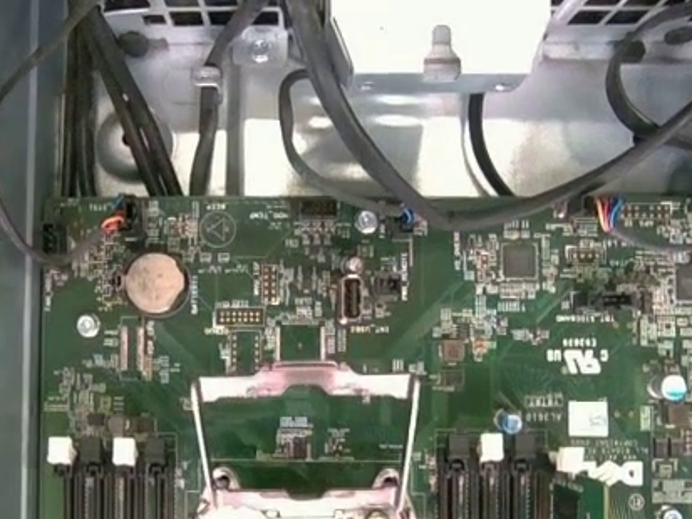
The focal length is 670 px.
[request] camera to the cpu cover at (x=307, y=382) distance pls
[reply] 0.217 m
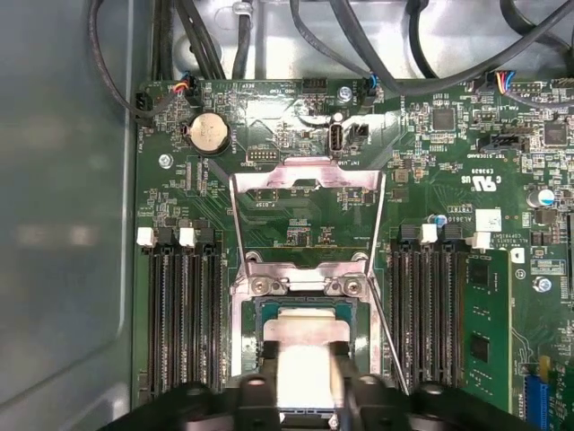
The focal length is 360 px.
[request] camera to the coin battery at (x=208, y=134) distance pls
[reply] 0.182 m
